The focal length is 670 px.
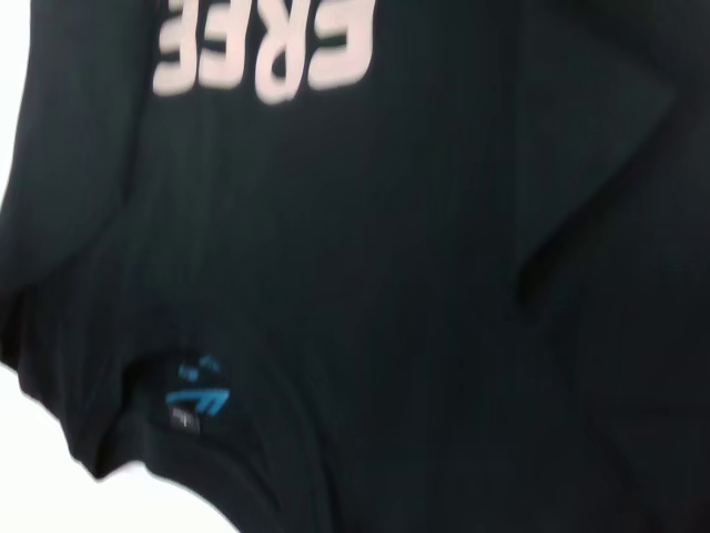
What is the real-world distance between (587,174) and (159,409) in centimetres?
23.8

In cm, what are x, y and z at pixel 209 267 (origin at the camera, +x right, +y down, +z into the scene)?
(-7.3, -0.1, 32.2)

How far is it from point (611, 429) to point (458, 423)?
0.052m

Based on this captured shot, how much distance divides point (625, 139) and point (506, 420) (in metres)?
0.094

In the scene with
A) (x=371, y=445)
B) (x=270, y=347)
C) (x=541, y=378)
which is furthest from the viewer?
(x=270, y=347)

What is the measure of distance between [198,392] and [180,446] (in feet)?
0.093

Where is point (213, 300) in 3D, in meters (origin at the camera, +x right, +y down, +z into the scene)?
(-0.070, 0.015, 0.318)

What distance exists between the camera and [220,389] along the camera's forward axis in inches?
12.27

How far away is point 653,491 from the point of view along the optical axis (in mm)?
190

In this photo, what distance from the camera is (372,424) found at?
0.833 ft

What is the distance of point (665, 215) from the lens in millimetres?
189

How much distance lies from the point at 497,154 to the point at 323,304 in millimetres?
94

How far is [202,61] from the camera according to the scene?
33.3 centimetres

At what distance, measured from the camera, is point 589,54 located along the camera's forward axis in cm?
19.8

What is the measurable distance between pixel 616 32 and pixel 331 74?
11.8cm

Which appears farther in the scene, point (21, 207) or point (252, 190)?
point (21, 207)

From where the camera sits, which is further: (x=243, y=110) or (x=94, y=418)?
(x=94, y=418)

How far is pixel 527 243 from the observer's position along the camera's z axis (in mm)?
207

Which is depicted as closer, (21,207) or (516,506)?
(516,506)

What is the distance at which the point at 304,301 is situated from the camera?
0.280 metres

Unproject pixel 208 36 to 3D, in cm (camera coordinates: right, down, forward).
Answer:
(-7.5, -11.3, 33.1)

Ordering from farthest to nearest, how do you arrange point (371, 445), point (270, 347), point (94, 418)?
point (94, 418) > point (270, 347) > point (371, 445)

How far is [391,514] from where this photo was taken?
9.71 inches
